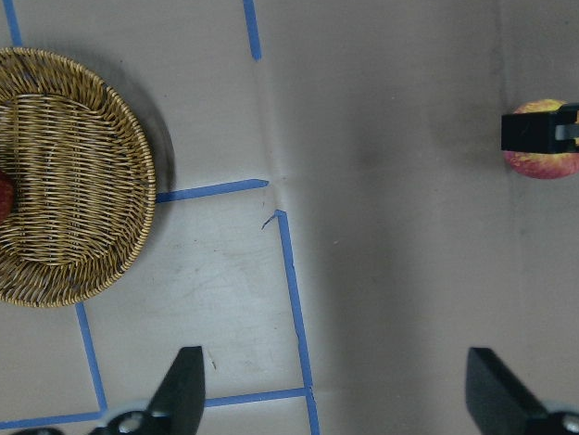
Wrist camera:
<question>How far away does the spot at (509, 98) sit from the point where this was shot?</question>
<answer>From the viewpoint of this photo, the spot at (509, 98) is 0.421 m away.</answer>
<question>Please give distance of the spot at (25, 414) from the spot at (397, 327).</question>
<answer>Between the spot at (25, 414) and the spot at (397, 327), the distance is 0.436 m.</answer>
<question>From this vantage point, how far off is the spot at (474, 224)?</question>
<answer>Looking through the camera, the spot at (474, 224) is about 0.441 m away.</answer>
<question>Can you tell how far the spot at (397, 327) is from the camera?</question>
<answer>The spot at (397, 327) appears at a camera distance of 0.461 m.</answer>
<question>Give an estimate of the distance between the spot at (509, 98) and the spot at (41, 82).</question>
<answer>The estimated distance from the spot at (41, 82) to the spot at (509, 98) is 0.462 m.</answer>
